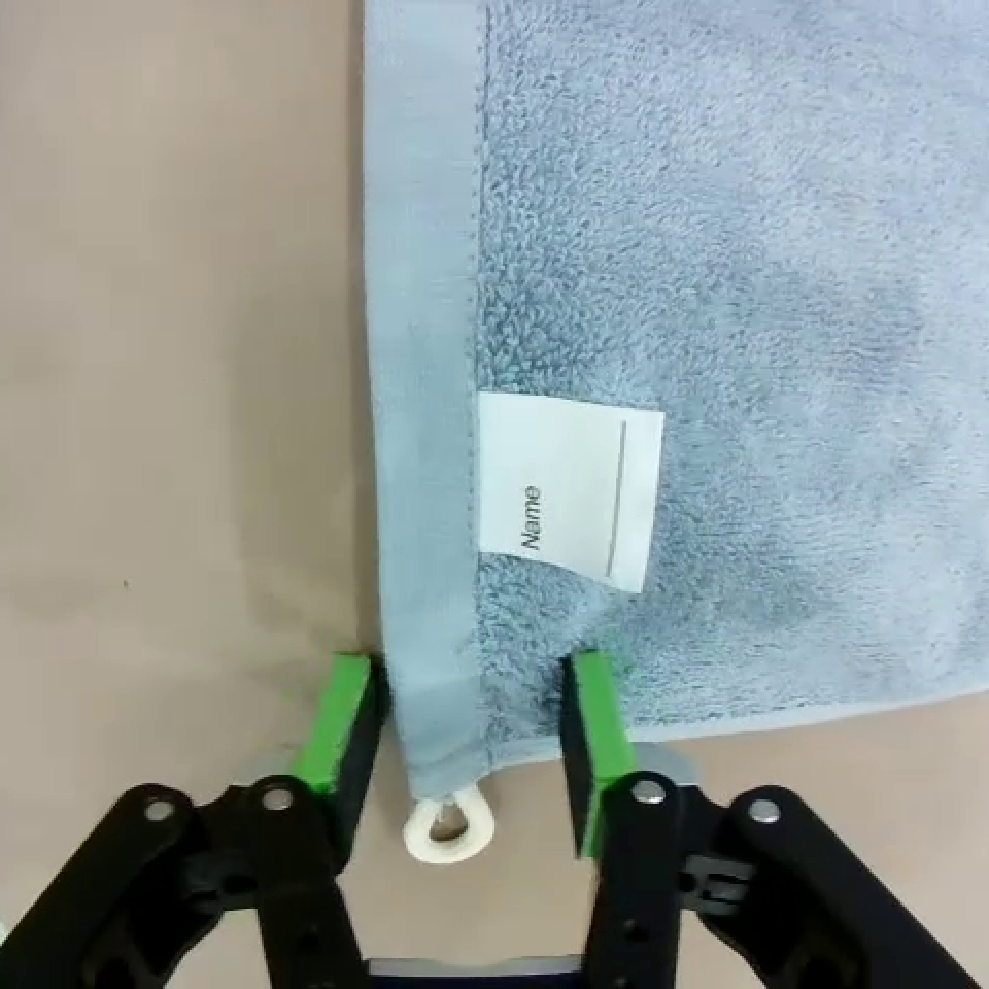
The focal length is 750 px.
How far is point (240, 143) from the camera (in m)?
0.109
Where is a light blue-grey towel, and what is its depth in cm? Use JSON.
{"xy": [798, 227], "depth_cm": 11.8}
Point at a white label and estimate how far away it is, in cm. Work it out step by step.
Location: (569, 468)
Endpoints: (480, 480), (656, 503)
Size in pixels = sqrt((656 - 480)^2 + (503 - 480)^2) = 177 px
Physical size ≈ 3.4 cm
Depth = focal length * physical size / size in pixels = 750 * 3.4 / 177 = 14.4 cm
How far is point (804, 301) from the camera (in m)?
0.124
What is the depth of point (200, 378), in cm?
12.5
